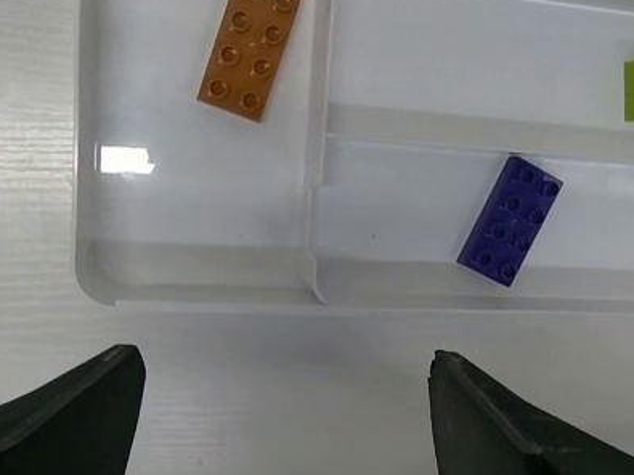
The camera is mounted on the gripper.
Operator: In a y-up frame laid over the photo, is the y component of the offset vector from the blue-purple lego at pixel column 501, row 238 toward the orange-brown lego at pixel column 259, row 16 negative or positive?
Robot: positive
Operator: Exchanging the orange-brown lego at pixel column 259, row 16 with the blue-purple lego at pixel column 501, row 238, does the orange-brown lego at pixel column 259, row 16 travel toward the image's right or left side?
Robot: right
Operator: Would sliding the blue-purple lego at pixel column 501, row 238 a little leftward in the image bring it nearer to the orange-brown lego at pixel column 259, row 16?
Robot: yes
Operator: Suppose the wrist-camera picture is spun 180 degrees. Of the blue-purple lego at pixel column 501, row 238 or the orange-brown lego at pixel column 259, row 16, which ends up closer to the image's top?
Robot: the blue-purple lego
